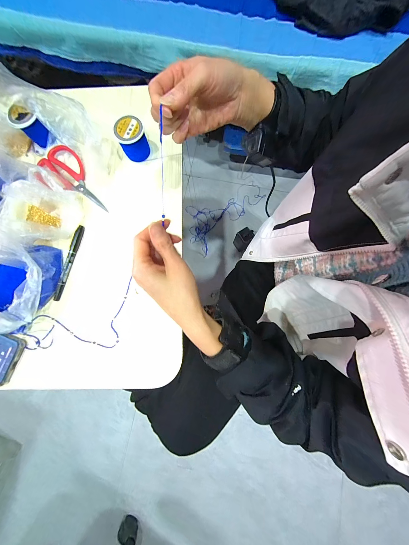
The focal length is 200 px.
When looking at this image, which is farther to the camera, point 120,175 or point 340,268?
point 120,175

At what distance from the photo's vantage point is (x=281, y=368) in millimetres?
241

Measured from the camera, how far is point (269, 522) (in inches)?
26.67

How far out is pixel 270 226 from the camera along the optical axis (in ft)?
1.279

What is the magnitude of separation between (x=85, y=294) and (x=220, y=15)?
73.2cm

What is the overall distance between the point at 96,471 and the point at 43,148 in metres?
1.027

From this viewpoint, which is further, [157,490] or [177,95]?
[157,490]

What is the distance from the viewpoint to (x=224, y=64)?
208 mm

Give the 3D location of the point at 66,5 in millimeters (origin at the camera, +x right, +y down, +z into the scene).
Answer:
(-369, -713, 523)

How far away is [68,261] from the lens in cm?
34.9

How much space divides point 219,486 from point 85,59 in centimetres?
144.7

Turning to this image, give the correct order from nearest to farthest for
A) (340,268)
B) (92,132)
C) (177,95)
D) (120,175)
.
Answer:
(177,95)
(340,268)
(92,132)
(120,175)

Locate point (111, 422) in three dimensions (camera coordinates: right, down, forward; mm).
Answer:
(-358, 582, 759)

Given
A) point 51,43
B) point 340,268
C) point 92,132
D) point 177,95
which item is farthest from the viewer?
point 51,43

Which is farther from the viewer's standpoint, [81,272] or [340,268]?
[81,272]

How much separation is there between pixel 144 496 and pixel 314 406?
86.7 centimetres

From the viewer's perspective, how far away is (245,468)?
0.736 m

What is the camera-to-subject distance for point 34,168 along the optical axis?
32.1 centimetres

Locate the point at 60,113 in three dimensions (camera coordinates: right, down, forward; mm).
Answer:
(-253, -279, 344)

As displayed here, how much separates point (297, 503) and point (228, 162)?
1.365 m

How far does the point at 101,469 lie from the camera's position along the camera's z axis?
2.352 ft

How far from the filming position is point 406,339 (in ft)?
0.503

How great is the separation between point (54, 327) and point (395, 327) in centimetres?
45.6
